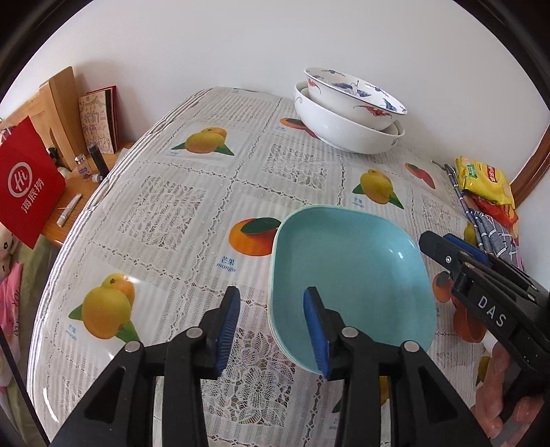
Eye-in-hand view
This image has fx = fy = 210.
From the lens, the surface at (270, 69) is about 33.3 cm away.
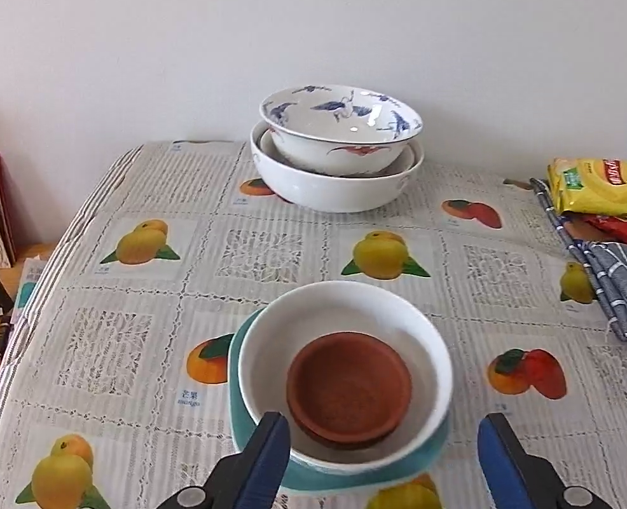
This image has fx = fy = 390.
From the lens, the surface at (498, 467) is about 7.9 cm away.
